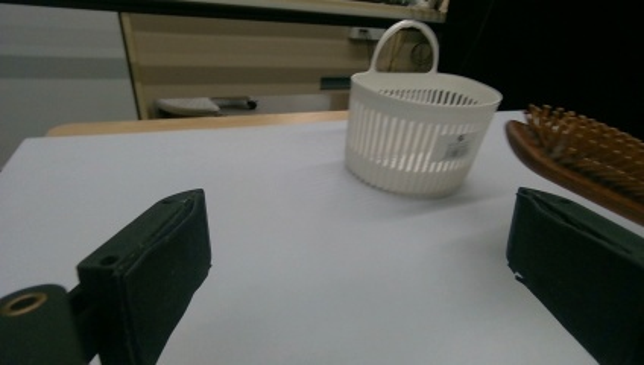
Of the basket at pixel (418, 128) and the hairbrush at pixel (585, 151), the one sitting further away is the basket.
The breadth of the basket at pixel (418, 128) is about 142 mm.
